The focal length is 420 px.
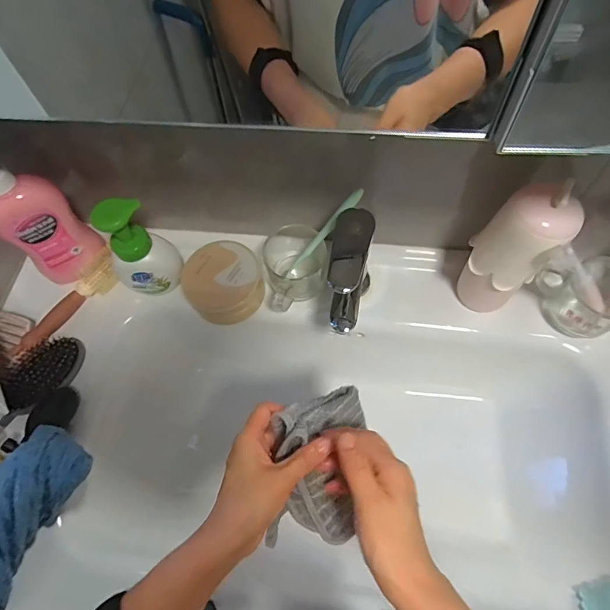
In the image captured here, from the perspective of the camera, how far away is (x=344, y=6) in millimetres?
518

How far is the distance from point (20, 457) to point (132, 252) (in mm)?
260

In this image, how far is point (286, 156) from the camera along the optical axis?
609 mm

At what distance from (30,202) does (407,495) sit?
1.713 feet

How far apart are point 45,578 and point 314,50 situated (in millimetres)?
740

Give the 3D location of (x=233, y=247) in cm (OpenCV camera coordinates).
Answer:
(-9.7, -7.9, 57.7)

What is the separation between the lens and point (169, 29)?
1093 millimetres

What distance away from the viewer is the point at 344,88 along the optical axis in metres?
0.603

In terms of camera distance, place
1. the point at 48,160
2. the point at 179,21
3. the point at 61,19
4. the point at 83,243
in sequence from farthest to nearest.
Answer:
1. the point at 179,21
2. the point at 61,19
3. the point at 48,160
4. the point at 83,243

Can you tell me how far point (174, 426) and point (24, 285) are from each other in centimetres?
30.8

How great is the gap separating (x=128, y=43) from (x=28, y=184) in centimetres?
69.4

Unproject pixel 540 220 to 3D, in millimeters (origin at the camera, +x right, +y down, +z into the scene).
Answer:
(229, -83, 412)

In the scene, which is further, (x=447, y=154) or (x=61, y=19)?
(x=61, y=19)

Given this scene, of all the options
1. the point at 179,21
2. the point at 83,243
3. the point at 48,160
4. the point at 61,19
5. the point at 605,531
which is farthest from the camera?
the point at 179,21

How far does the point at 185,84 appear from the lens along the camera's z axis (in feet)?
3.956

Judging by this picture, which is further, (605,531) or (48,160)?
(48,160)

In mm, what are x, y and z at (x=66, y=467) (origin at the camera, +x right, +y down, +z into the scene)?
(-266, 181, 471)

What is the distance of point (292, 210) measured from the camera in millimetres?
639

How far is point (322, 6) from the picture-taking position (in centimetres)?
53.4

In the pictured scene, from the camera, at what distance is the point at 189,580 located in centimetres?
29.7

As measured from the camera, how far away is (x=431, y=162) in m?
0.553

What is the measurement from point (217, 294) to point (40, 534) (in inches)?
13.60
